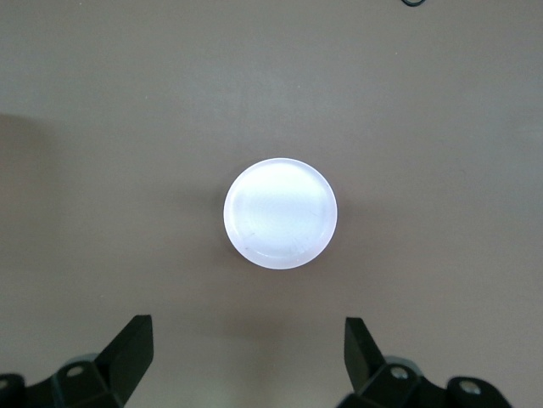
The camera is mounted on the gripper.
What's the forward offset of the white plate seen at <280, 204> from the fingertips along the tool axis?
About 384 millimeters, forward only.
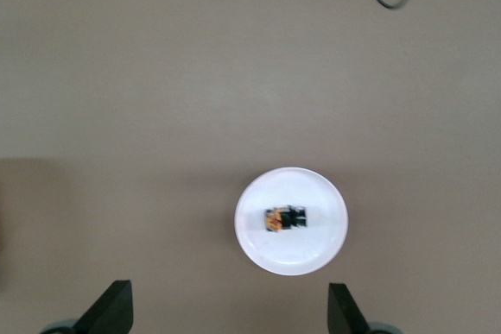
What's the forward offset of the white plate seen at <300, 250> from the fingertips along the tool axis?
About 397 millimeters, forward only.
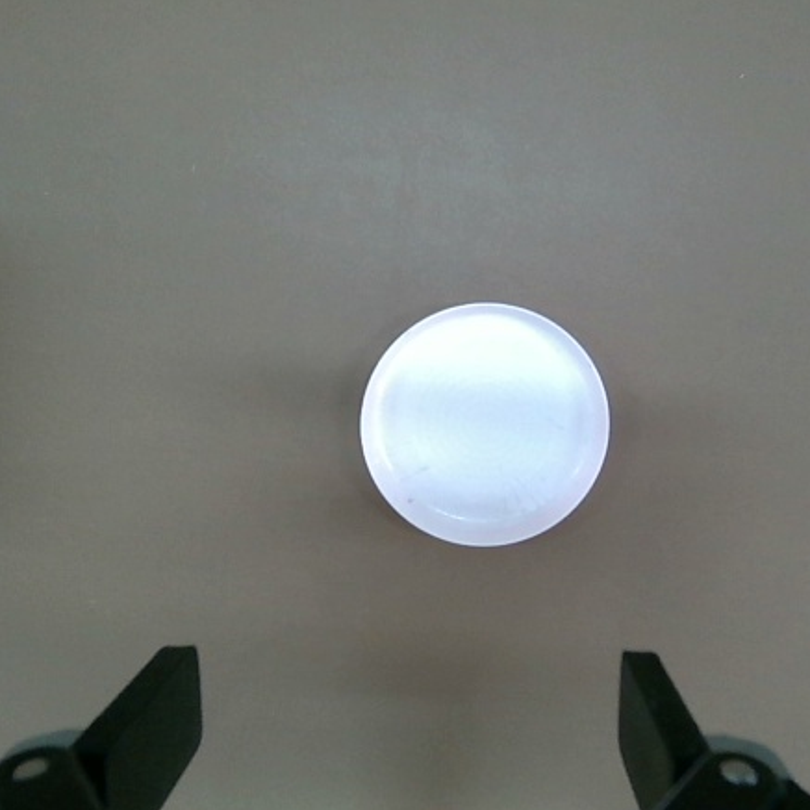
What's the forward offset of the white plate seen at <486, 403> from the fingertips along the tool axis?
About 383 millimeters, forward only.
